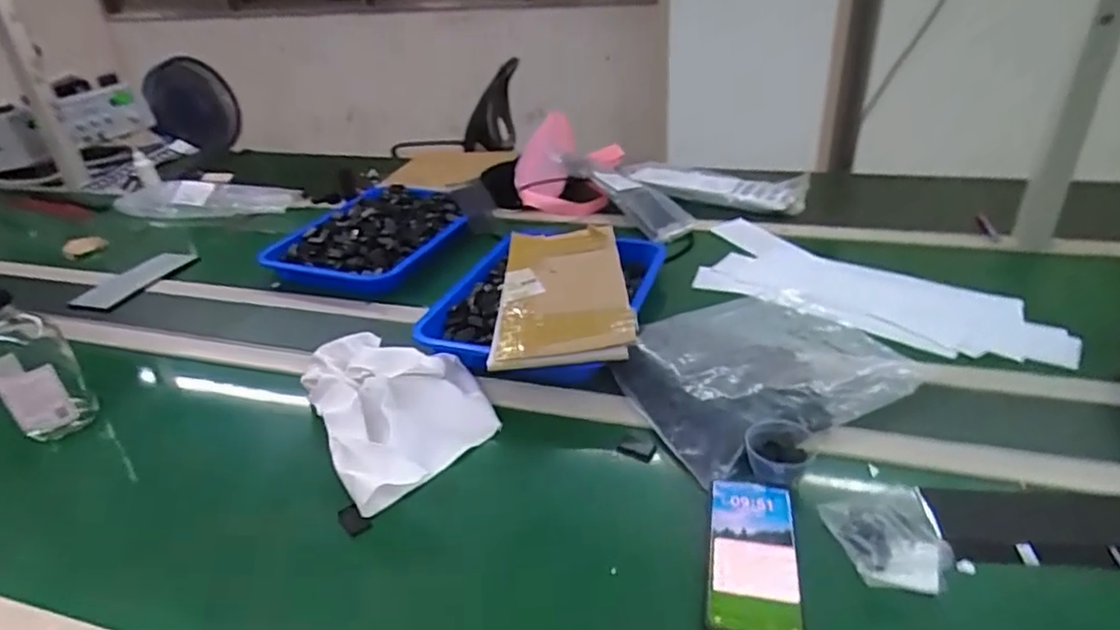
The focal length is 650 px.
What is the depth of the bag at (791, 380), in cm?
76.6
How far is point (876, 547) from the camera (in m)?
0.542
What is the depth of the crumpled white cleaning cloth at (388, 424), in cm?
73.6
